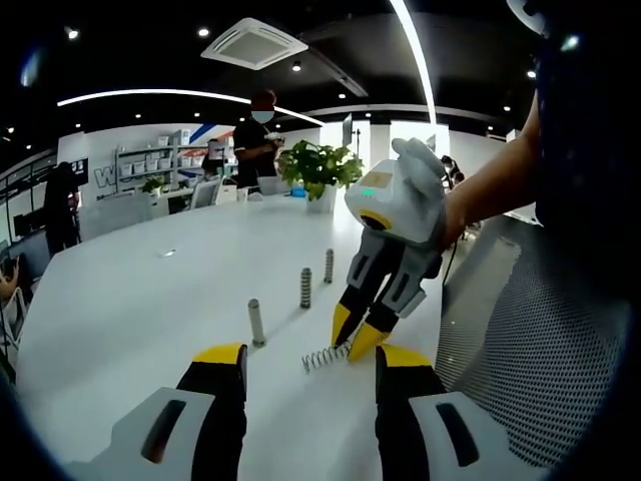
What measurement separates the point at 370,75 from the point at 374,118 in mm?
1727

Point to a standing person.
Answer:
(255, 140)

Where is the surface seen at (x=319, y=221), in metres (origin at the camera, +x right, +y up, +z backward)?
(0.011, 0.094, -0.780)

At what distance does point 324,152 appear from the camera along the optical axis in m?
0.827

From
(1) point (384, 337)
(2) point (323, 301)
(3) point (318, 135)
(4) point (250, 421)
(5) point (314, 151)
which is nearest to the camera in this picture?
(4) point (250, 421)

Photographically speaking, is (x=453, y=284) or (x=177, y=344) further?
(x=453, y=284)

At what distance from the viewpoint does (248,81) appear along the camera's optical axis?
324.0cm

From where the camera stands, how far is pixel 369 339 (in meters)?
0.177

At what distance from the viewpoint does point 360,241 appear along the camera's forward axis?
22.70 inches

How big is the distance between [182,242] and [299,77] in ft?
14.602

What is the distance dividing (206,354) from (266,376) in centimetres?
11.5

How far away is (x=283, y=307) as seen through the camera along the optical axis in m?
0.289

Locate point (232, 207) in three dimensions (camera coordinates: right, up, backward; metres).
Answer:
(-0.465, 0.219, -1.095)

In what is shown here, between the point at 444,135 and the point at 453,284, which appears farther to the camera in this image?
the point at 444,135

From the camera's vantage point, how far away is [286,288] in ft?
1.113

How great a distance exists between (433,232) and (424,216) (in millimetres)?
20

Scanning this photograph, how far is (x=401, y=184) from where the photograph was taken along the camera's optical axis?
13.4cm

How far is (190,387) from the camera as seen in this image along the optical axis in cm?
6.0
